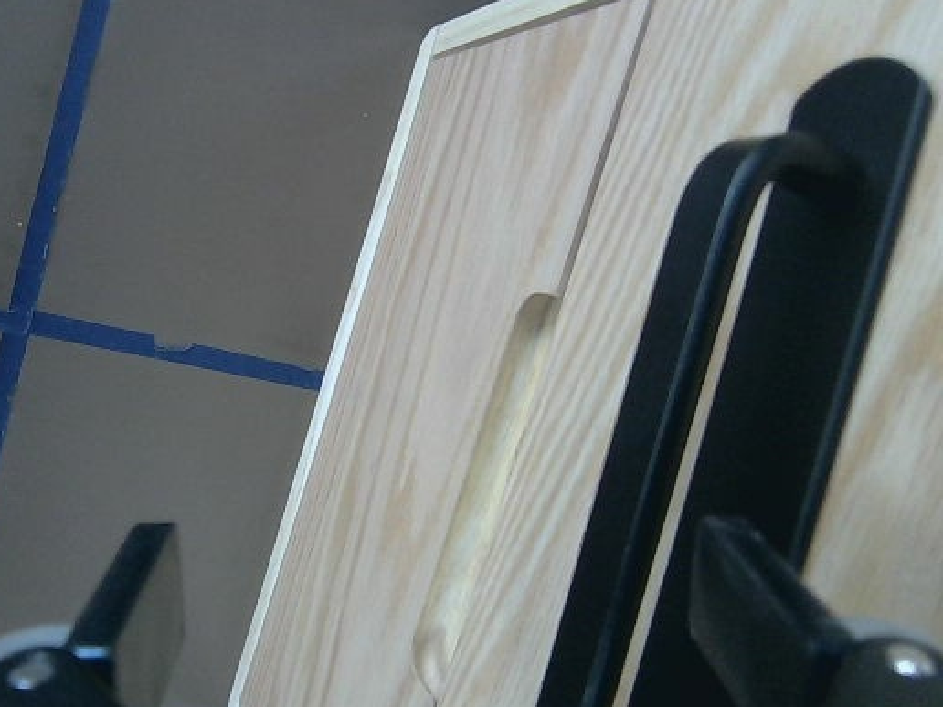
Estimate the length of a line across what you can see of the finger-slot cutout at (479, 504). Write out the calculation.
Physical size ≈ 12.4 cm
Edges: (422, 683), (546, 295)
Apparent size = √((546 - 422)² + (683 - 295)²) = 407 px
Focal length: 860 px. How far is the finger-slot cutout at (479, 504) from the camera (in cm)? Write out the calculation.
Distance = focal length · physical size / apparent size = 860 · 12.4 / 407 = 26.2 cm
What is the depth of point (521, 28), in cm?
30.3
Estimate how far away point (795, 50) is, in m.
0.184
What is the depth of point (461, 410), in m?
0.275
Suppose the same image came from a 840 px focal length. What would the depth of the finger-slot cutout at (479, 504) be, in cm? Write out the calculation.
Distance = focal length · physical size / apparent size = 840 · 12.4 / 407 = 25.6 cm
